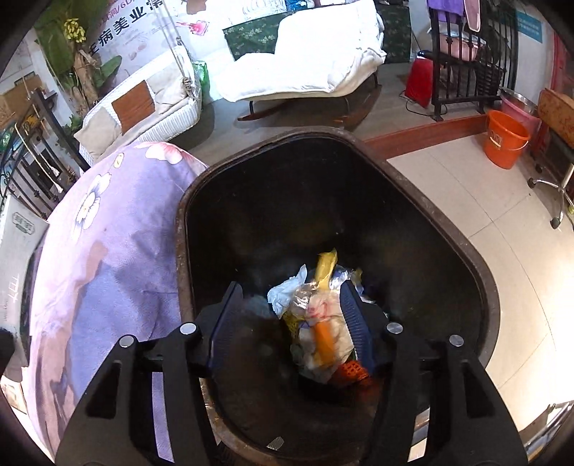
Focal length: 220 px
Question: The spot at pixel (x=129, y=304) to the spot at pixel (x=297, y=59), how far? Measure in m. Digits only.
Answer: 1.366

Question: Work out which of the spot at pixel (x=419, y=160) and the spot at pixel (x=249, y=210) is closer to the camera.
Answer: spot at pixel (x=249, y=210)

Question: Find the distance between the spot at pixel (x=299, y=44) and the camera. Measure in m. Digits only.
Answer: 1.130

